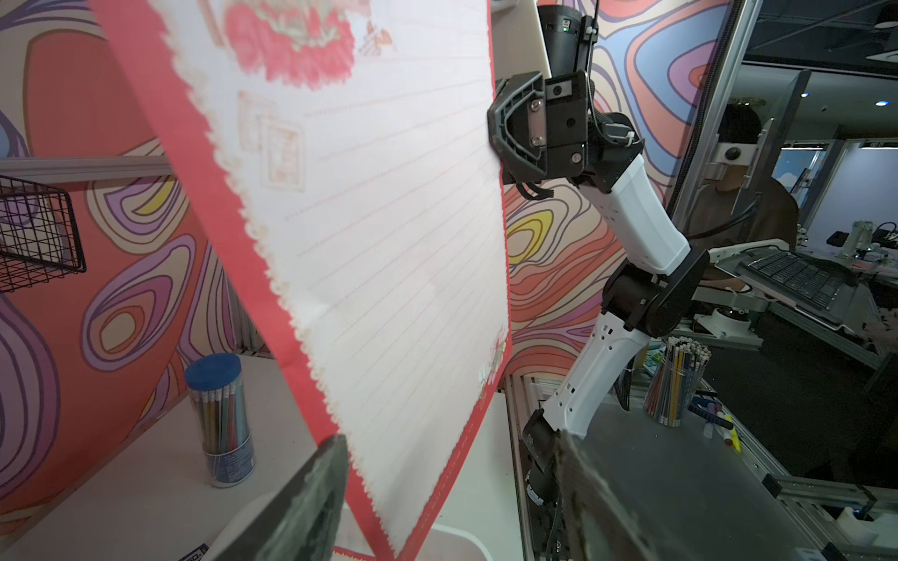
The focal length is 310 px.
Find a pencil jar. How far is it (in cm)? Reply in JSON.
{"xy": [213, 378], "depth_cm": 45.3}
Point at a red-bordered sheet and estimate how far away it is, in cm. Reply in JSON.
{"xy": [316, 106], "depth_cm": 7.7}
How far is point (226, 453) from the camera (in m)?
0.501
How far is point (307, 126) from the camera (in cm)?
7.5
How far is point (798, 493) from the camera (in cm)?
59.1
